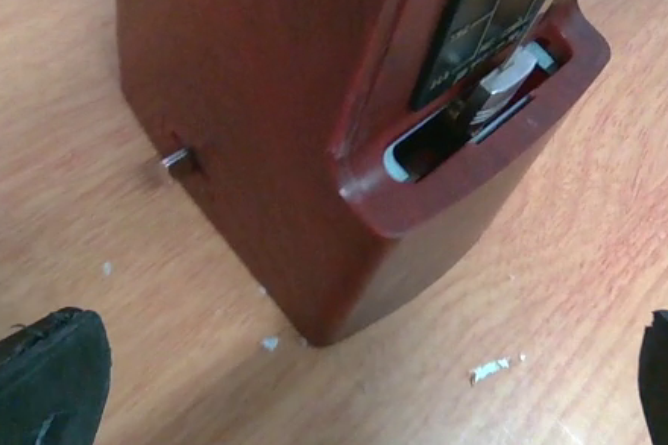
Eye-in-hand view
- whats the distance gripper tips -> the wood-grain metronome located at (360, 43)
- roughly 4.8 cm
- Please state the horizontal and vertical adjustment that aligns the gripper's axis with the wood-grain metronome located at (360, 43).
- left 0.2 cm, then up 4.6 cm
